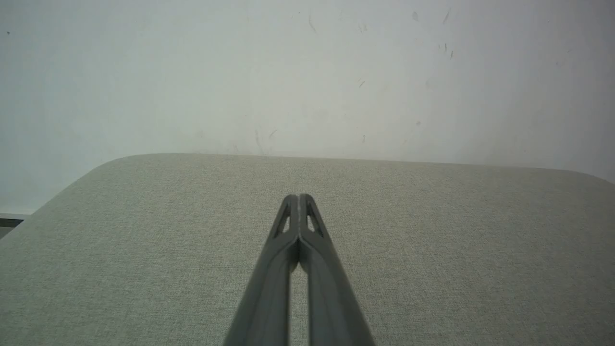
From where the camera stands, is the spot at pixel (386, 209) or the spot at pixel (159, 302) closer? Tell me briefly.
Closer: the spot at pixel (159, 302)

What's the distance from my viewpoint to the spot at pixel (473, 28)? Tell me briefly.
466 millimetres.

Tell me how far into the scene the spot at pixel (338, 73) sits, measured from the camera. Tell me briefly.
It's roughly 514 millimetres from the lens.

Which is farther out, the spot at pixel (188, 27) or the spot at pixel (265, 210)? Tell me briefly.
That's the spot at pixel (188, 27).

Depth reading at the spot at pixel (390, 299)? Tell me briefly.
Roughly 207 millimetres from the viewpoint.

how far away is the spot at pixel (188, 27) from the spot at pixel (159, 302)
Tell me briefly.
Close to 488 millimetres.

